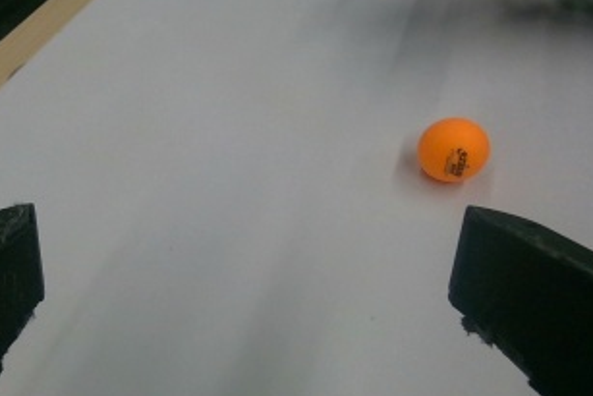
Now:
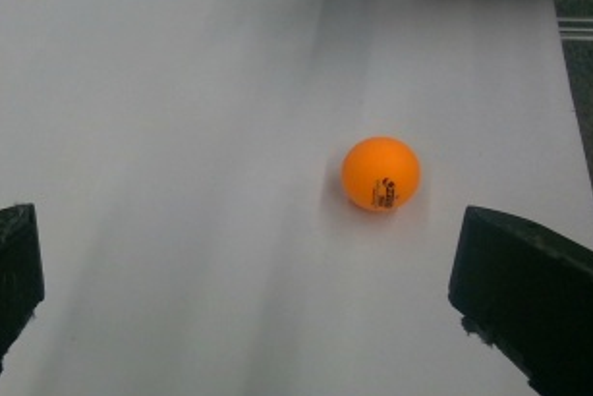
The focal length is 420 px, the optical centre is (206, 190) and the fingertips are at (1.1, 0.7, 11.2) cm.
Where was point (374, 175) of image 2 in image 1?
[447, 148]
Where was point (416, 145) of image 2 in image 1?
[488, 126]
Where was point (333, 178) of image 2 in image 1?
[407, 151]
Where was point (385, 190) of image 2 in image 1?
[458, 158]
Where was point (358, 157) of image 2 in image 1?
[434, 133]
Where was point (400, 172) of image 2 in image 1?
[471, 147]
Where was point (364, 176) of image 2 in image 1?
[437, 149]
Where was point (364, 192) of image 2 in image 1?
[436, 162]
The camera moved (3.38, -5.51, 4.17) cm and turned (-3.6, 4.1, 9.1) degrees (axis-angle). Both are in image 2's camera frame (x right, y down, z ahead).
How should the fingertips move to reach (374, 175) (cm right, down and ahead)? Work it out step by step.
Same point in image 1: (447, 148)
Lens distortion: small
Without the rotation = (447, 148) rotated by (3.6, -4.1, -9.1) degrees = (400, 89)
Disparity in y = 89 − 175 = -86 px
Pixels from centre = 89 − 190 = -101 px
Depth = (focal length × move down − pixels from centre × move ahead) ÷ disparity = (420 × (-5.51) − (-101) × 4.17) ÷ (-86) = (-2314.2 − (-421.17)) ÷ (-86) = -1893.03 ÷ (-86) = 22.0 cm
Right of the camera = (x − centre x) × depth ÷ focal length = (374 − 206) × 22.0 ÷ 420 = 8.8 cm
Down from the camera = (y − centre y) × depth ÷ focal length = (175 − 190) × 22.0 ÷ 420 = -0.8 cm
From the fingertips = (right, down, depth) − fingertips = (8.8, -0.8, 22.0) − (1.1, 0.7, 11.2) = (7.7, -1.5, 10.8) cm
If I closed now, would that point be between the fingertips? no
